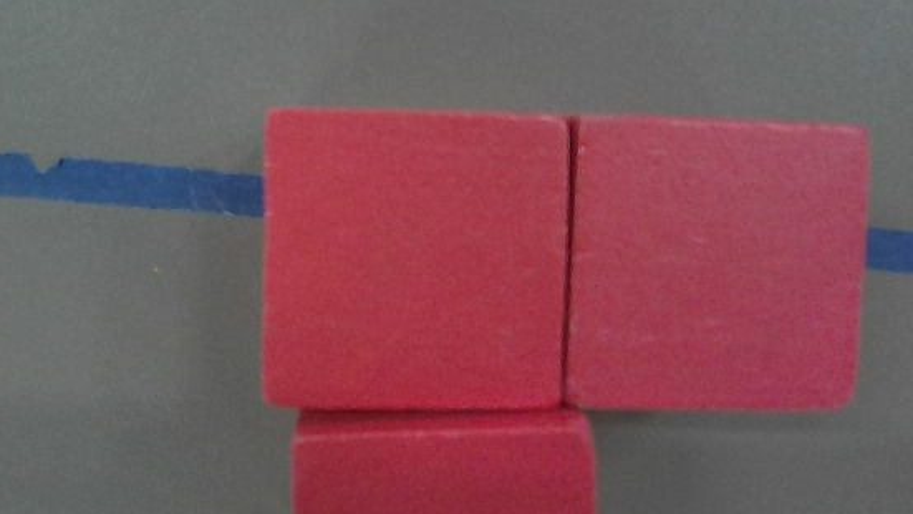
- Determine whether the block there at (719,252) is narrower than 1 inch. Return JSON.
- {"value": false}
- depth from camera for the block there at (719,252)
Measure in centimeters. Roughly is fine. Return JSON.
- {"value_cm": 13}
